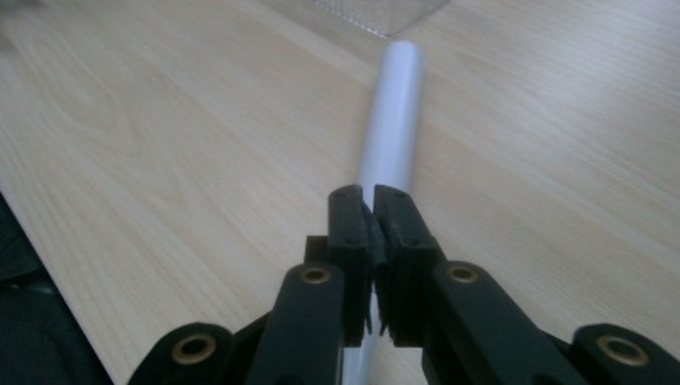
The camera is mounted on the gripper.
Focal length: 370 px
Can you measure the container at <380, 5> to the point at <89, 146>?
19.7 cm.
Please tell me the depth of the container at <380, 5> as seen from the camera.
23.9 cm.
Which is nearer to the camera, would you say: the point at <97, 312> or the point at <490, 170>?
The point at <97, 312>.
